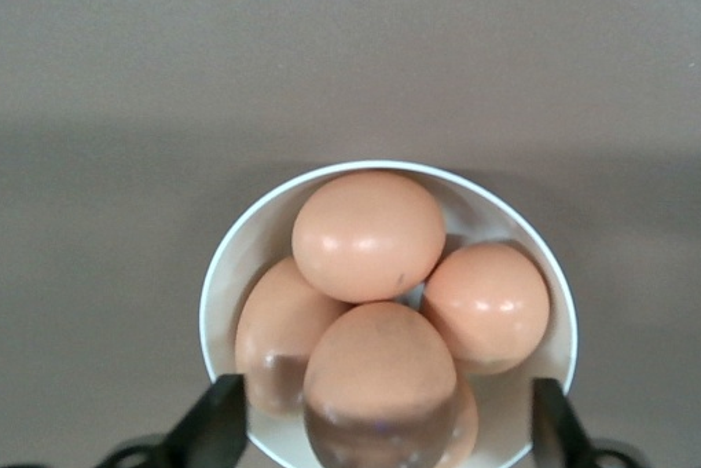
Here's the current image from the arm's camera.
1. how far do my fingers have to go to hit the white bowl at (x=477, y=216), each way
Right by 27 mm, up by 52 mm, forward by 17 mm
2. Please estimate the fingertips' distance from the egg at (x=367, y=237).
Roughly 51 mm
